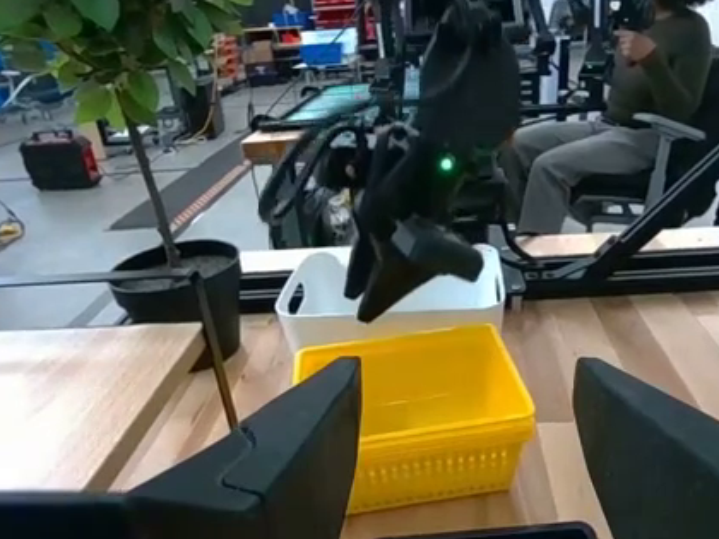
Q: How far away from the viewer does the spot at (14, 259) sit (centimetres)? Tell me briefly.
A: Estimated at 336.8 cm.
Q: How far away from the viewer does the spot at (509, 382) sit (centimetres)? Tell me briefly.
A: Estimated at 36.7 cm.
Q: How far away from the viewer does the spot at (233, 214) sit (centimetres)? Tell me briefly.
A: Estimated at 365.1 cm.
